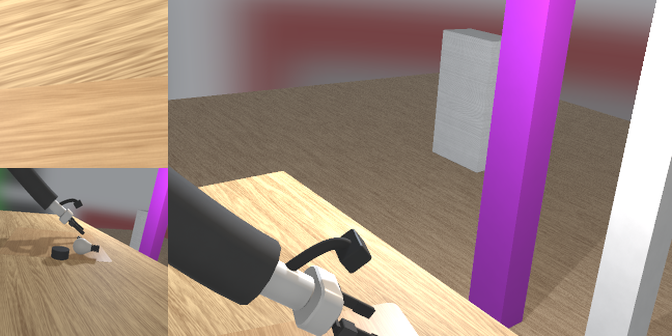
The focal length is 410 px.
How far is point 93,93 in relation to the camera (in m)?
0.151

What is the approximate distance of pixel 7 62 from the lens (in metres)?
0.163

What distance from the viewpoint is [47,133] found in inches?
5.64

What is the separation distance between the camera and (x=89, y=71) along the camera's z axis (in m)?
0.157
